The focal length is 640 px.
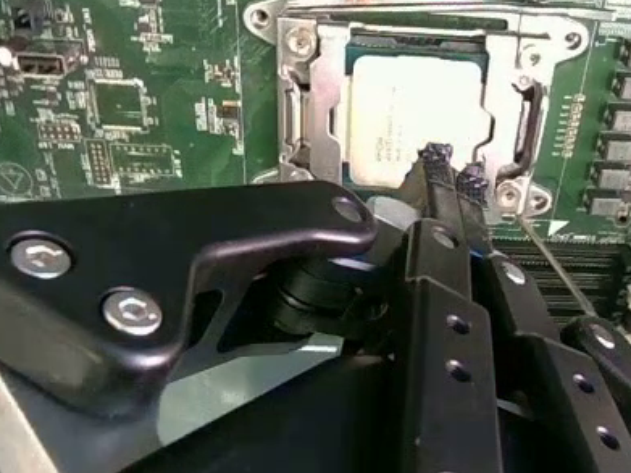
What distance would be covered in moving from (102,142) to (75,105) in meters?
0.014

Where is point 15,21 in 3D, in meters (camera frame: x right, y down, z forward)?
(-0.083, -0.060, 0.189)

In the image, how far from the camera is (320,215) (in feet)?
0.351

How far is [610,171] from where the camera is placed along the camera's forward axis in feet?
0.657

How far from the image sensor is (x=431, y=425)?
0.070m

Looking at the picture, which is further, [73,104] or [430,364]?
[73,104]

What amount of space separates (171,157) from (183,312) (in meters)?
0.149

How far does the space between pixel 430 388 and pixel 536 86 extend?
0.143 metres

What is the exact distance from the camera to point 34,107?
21.3 centimetres

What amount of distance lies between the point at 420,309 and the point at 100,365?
4.3cm

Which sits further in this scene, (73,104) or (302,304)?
(73,104)

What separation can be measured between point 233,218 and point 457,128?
118 millimetres

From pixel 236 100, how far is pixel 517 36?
0.088 m

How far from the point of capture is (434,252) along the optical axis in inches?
4.35

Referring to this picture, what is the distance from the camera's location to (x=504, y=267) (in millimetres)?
121

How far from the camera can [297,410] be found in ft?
0.246

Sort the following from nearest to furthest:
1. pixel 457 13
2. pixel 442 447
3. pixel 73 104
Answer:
pixel 442 447, pixel 457 13, pixel 73 104

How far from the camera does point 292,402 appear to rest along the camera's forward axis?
76mm

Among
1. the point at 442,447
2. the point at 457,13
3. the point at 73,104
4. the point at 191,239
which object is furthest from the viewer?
the point at 73,104

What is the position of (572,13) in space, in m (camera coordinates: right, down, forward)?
(0.076, -0.066, 0.182)

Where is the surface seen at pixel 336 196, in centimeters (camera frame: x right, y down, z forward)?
(0.4, -0.7, 11.4)

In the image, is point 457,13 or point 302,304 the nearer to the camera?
point 302,304

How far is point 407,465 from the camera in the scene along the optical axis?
6.4cm
